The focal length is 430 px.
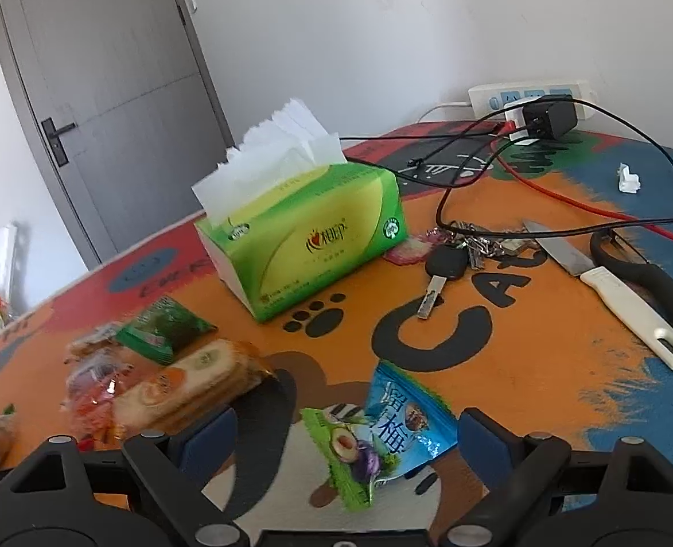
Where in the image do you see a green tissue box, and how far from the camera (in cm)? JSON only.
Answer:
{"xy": [310, 241], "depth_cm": 27.9}

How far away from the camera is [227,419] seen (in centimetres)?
11.7

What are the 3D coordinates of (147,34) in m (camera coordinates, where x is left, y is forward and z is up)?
(0.841, 1.572, 1.086)

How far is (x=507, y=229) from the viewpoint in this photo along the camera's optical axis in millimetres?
301

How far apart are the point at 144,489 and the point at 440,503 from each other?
0.381ft

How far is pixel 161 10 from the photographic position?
156.5 centimetres

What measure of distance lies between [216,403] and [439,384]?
0.114 metres

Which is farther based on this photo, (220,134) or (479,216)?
(220,134)

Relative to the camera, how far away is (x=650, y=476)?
0.208 feet

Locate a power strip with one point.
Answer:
(528, 95)

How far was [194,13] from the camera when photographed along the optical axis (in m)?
1.565

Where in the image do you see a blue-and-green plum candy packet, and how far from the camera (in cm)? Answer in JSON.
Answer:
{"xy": [379, 437], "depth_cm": 14.9}

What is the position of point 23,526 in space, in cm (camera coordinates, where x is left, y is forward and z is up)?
(4.9, 4.5, -3.8)

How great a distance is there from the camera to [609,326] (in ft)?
0.621

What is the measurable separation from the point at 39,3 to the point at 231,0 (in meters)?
0.986

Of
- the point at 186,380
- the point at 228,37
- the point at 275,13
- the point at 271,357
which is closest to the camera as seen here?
the point at 186,380

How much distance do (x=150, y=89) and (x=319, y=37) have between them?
1106 millimetres

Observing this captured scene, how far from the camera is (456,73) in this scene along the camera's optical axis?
2.145 ft

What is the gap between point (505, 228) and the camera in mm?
304

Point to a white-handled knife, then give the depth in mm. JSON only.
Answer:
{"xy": [620, 299], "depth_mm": 197}

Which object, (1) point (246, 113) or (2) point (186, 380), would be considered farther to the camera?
(1) point (246, 113)
